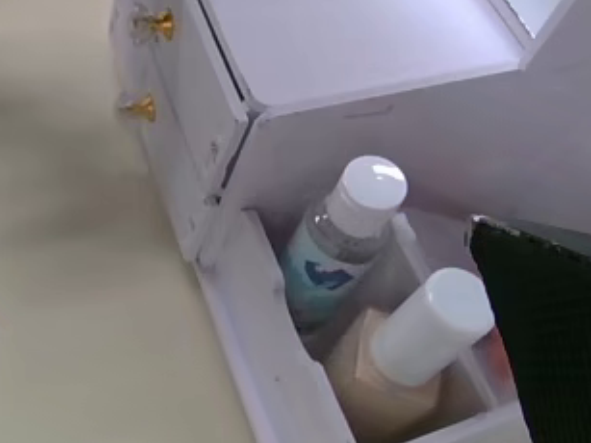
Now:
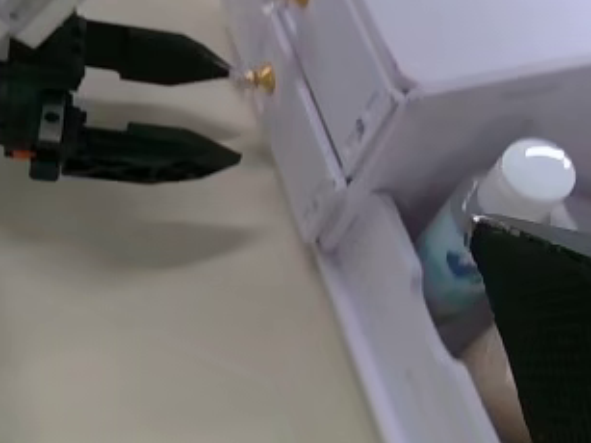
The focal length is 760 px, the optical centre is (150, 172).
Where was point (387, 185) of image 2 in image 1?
[253, 203]
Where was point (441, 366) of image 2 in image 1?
[304, 369]
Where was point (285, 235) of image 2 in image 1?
[168, 255]
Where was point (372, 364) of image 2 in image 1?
[246, 372]
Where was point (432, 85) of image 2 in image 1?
[281, 108]
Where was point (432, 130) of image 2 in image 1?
[284, 149]
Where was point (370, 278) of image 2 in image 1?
[241, 289]
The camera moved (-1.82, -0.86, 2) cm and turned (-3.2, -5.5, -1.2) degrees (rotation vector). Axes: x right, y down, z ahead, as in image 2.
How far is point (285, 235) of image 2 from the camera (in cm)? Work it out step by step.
In image 1: (168, 255)
Lens distortion: small
Without the rotation = (168, 255) rotated by (3.2, 5.5, 1.2) degrees = (240, 214)
Parallax in x = 240 − 285 = -45 px
Pixels from centre = 240 − 150 = 90 px
Depth = (focal length × move right − pixels from centre × move ahead) / parallax = (760 × (-1.82) − 90 × 2) / (-45) = (-1383.2 − 180) / (-45) = -1563.2 / (-45) = 34.7 cm
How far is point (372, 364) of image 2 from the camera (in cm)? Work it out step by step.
In image 1: (246, 372)
Lens distortion: small
Without the rotation = (246, 372) rotated by (3.2, 5.5, 1.2) degrees = (316, 333)
Parallax in x = 316 − 372 = -56 px
Pixels from centre = 316 − 150 = 166 px
Depth = (focal length × move right − pixels from centre × move ahead) / parallax = (760 × (-1.82) − 166 × 2) / (-56) = (-1383.2 − 332) / (-56) = -1715.2 / (-56) = 30.6 cm
